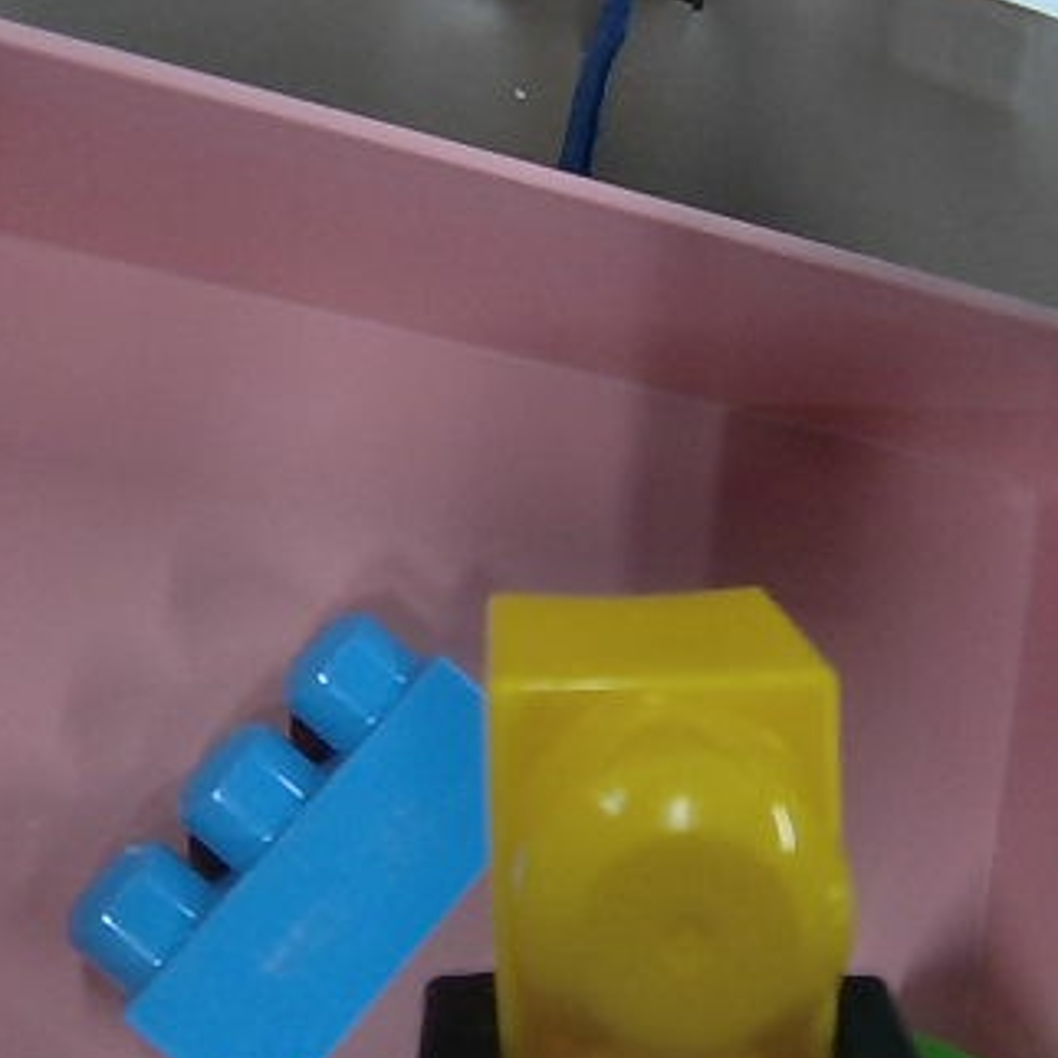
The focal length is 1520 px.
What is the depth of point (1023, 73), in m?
0.422
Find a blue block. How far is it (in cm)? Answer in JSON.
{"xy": [353, 852], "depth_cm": 31.6}
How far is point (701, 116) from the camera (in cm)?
38.9
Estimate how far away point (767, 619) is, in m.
0.156
